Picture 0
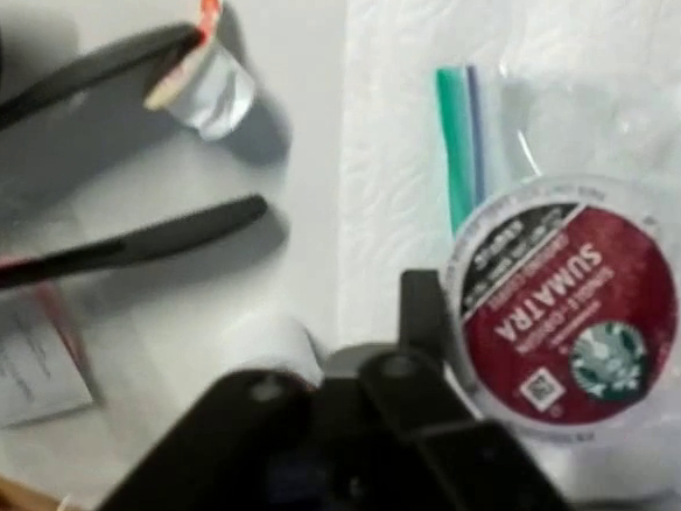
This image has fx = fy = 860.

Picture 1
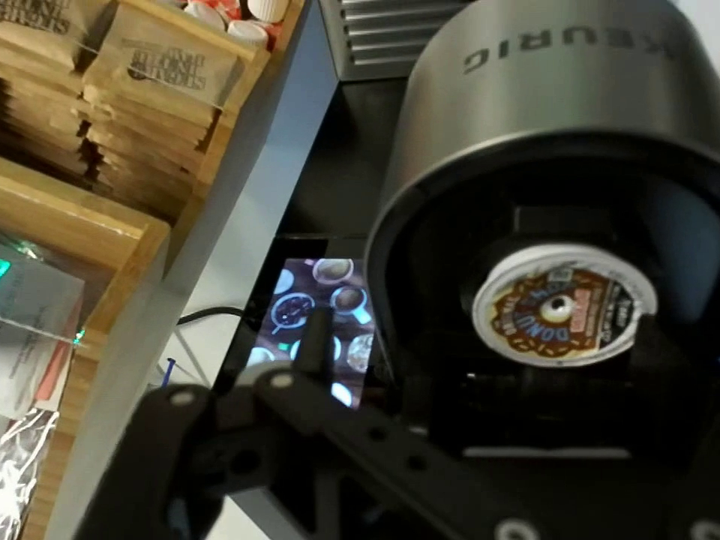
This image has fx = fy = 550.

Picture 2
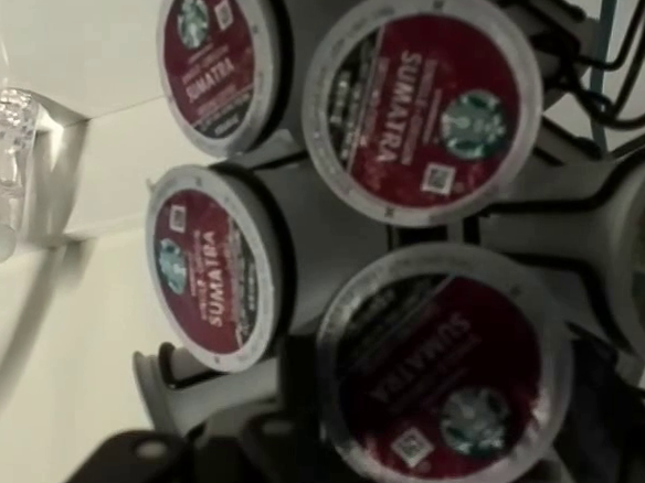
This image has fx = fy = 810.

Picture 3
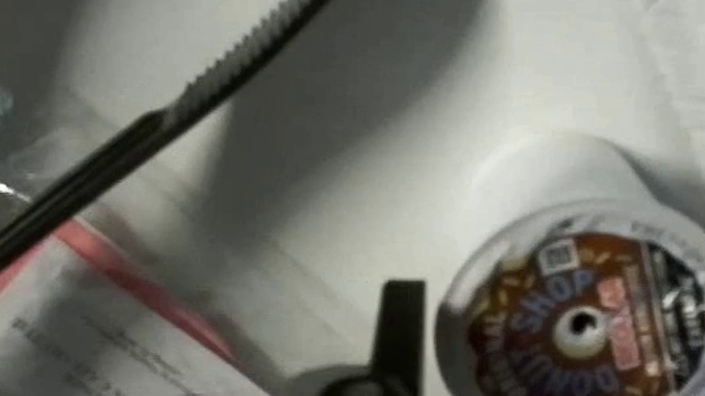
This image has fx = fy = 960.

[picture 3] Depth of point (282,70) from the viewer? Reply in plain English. Looks like 18.5 cm.
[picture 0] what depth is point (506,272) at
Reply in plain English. 15.0 cm, roughly.
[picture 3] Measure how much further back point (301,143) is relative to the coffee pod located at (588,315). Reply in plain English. 3.6 cm.
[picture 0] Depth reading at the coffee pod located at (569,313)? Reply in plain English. Close to 14.9 cm.
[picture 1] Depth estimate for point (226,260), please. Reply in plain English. Maybe 67.3 cm.
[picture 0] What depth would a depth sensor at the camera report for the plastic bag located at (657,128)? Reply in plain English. Somewhere near 34.3 cm.
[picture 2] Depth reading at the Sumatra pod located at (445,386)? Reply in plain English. I'd estimate 15.3 cm.
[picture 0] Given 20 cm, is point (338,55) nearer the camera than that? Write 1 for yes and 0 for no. 0
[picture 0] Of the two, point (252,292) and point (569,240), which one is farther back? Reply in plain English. Point (252,292) sits farther back.
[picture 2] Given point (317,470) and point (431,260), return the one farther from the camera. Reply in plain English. Point (431,260), I'd say.
